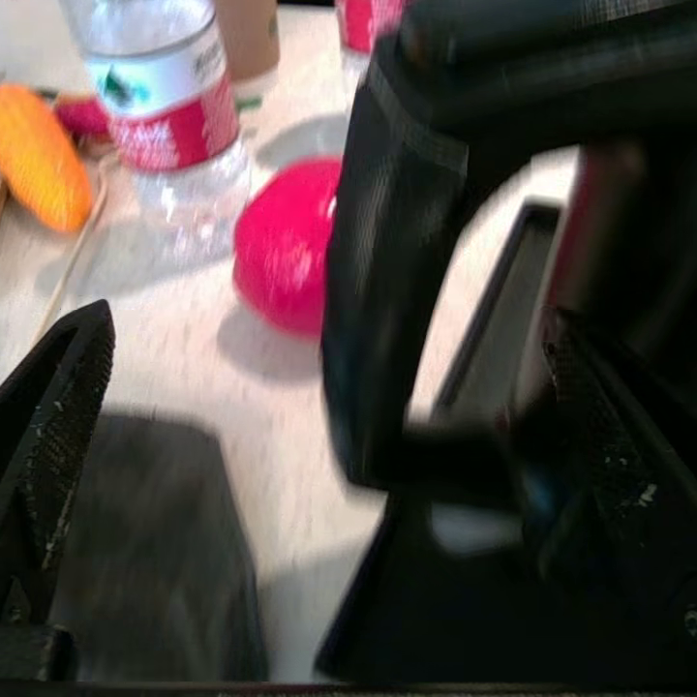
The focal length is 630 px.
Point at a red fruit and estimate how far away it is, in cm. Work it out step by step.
Location: (284, 226)
Edges: (273, 325), (292, 164)
Size in the image = sqrt((292 - 273)^2 + (325 - 164)^2) = 162 px
Actual size ≈ 7.0 cm
Depth = focal length * actual size / size in the image = 630 * 7.0 / 162 = 27.2 cm
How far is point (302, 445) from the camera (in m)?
0.27
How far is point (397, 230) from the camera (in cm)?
10.9
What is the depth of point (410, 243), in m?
0.11
